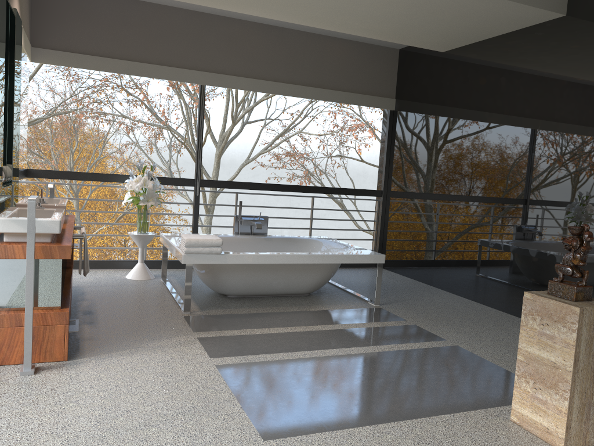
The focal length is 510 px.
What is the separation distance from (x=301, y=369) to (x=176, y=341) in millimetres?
945

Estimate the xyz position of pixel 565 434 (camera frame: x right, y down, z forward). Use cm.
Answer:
(126, 102, 242)

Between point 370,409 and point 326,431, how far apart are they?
37 centimetres

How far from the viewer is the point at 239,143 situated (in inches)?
313

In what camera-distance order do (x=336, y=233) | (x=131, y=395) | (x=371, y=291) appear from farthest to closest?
(x=336, y=233) → (x=371, y=291) → (x=131, y=395)

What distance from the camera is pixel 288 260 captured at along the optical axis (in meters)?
4.60

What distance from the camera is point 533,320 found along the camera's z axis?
2.61 metres

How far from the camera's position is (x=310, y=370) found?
10.6 ft

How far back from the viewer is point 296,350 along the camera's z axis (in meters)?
3.58

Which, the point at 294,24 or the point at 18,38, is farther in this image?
the point at 294,24

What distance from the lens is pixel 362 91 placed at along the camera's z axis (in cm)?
682

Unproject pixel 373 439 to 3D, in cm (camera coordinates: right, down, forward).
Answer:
(36, 105, 243)

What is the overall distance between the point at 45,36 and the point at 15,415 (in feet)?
13.9

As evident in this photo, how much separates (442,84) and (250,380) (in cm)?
446

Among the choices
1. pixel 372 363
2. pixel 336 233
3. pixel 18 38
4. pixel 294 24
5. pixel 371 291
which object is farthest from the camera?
pixel 336 233

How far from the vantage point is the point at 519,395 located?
8.77ft

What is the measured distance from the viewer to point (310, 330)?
13.4 feet

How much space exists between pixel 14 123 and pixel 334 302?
10.4ft

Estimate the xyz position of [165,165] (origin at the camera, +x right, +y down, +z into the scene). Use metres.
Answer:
(-5.37, -2.12, 21.02)

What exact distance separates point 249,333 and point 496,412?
182 cm

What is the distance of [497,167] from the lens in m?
5.25

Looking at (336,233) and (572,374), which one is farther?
(336,233)

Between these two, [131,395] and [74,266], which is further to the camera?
[74,266]
